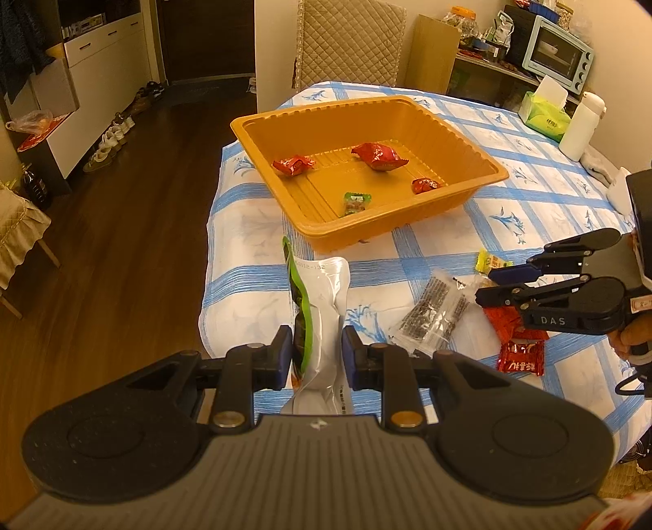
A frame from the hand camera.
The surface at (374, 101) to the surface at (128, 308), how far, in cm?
112.1

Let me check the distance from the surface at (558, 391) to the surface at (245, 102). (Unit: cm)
251.5

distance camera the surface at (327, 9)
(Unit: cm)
86.5

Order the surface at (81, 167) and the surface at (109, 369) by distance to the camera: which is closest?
surface at (109, 369)

